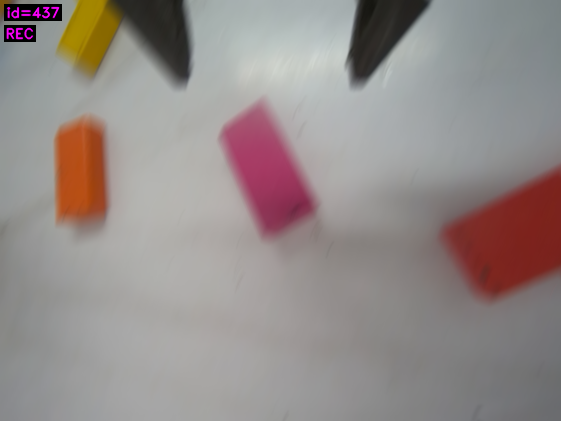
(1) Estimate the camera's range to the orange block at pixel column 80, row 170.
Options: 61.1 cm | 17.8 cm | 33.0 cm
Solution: 17.8 cm
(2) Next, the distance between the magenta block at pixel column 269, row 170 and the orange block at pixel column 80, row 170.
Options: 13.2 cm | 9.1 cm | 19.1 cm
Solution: 13.2 cm
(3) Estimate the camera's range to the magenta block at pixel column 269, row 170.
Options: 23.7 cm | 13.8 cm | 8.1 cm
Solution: 13.8 cm
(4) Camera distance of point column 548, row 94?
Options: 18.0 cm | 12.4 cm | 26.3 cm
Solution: 12.4 cm
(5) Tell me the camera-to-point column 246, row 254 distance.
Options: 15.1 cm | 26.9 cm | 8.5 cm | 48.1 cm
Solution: 15.1 cm
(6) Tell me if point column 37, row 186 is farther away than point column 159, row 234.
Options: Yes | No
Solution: Yes
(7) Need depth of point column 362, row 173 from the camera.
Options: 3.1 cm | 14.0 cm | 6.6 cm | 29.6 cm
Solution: 14.0 cm
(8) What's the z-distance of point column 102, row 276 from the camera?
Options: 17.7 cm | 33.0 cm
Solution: 17.7 cm
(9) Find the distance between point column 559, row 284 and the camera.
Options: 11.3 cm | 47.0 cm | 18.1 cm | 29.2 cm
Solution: 11.3 cm
